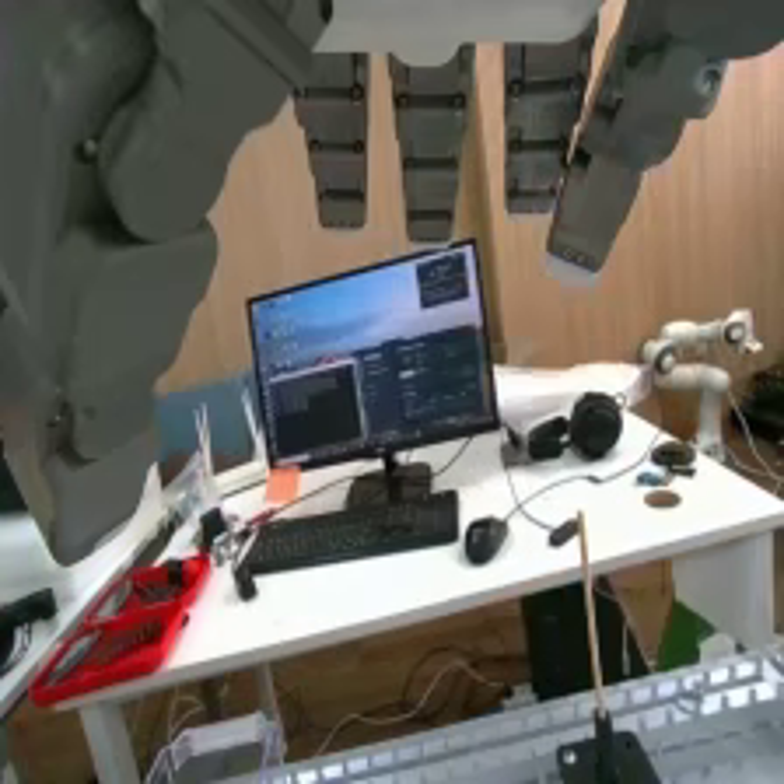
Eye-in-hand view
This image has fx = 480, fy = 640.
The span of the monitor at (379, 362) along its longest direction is 20.9 in.
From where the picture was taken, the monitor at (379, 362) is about 42.9 in away.
